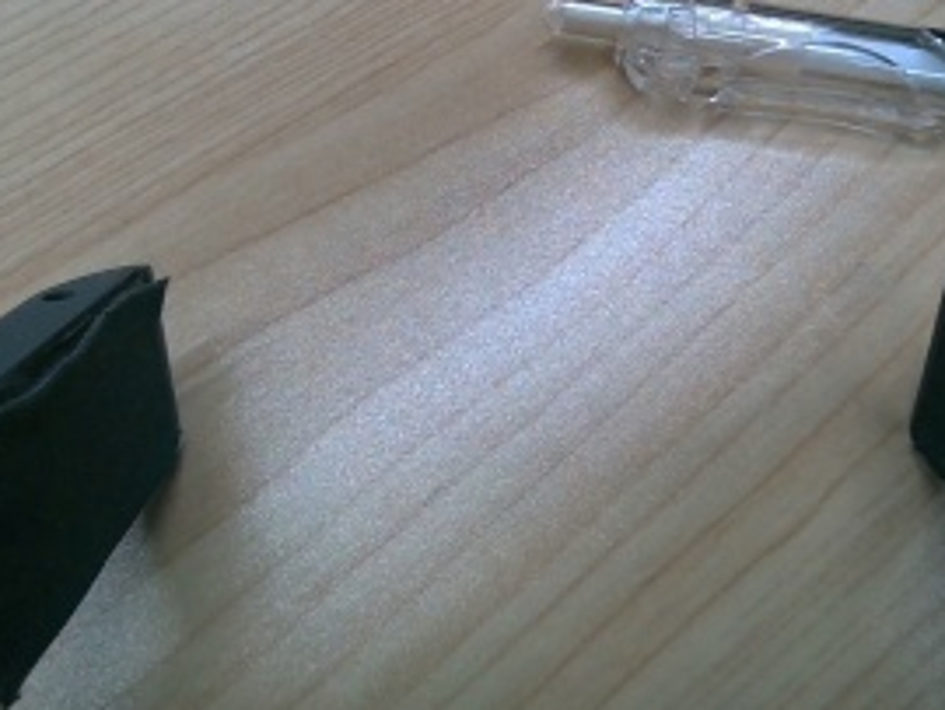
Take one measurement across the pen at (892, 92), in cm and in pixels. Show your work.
Real size ~ 1.4 cm
Opposite edges: (887, 131), (901, 30)
Size in pixels = sqrt((901 - 887)**2 + (131 - 30)**2) = 102 px
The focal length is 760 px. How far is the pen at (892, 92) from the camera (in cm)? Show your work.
Distance = focal length * real size / size in pixels = 760 * 1.4 / 102 = 10.4 cm
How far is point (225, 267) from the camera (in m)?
0.106
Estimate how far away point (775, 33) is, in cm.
11.1
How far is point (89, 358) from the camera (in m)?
0.069
